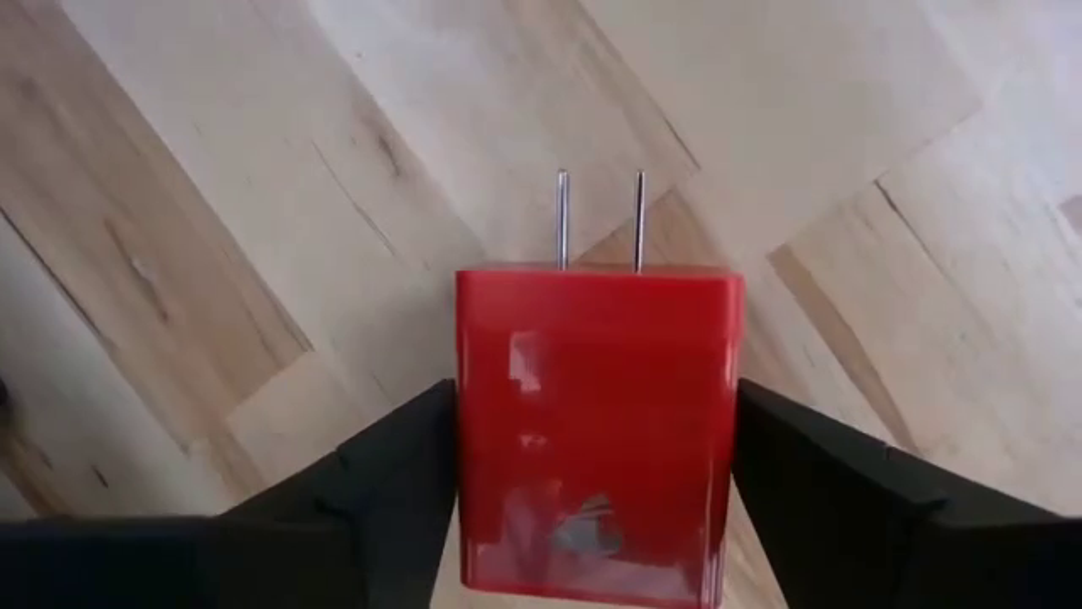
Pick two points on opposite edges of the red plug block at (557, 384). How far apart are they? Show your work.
True size: about 4.1 cm
Edges: (456, 378), (735, 397)
Size in the image = sqrt((735 - 456)^2 + (397 - 378)^2) = 280 px
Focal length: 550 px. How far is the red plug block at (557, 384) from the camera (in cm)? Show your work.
Distance from the camera = focal length * true size / size in the image = 550 * 4.1 / 280 = 8.1 cm
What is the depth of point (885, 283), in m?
0.090
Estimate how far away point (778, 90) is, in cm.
8.7
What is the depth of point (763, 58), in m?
0.087
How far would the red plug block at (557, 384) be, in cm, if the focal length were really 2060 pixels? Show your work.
Distance from the camera = focal length * true size / size in the image = 2060 * 4.1 / 280 = 30.2 cm
